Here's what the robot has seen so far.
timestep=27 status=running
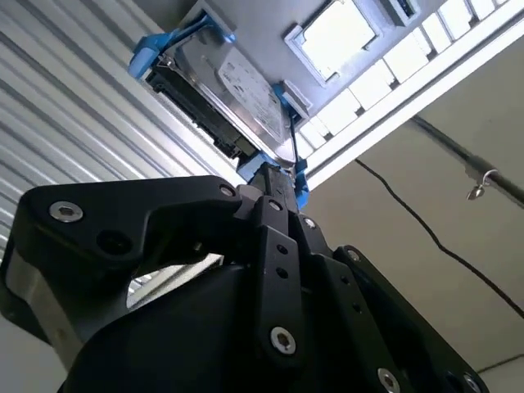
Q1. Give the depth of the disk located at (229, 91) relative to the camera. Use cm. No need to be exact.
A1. I'd estimate 19 cm.

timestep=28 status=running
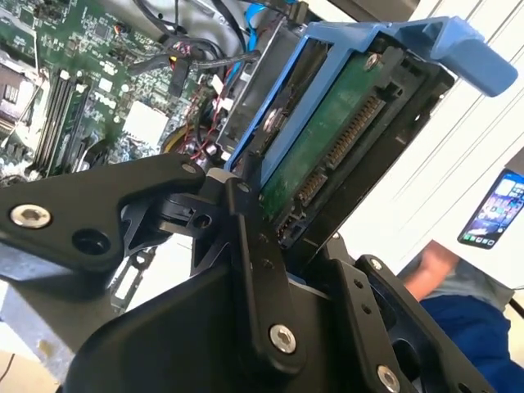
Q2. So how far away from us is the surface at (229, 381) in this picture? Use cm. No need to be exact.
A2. Approximately 6 cm.

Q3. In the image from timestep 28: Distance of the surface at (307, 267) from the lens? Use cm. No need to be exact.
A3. The depth is 12 cm.

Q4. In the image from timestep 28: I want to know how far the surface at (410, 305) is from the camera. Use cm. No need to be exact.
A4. That's 11 cm.

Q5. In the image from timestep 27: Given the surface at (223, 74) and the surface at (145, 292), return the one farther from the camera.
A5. The surface at (145, 292) is further.

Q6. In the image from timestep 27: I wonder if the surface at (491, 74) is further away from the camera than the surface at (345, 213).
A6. No.

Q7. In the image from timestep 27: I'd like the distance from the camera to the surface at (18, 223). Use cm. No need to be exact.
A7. Somewhere near 7 cm.

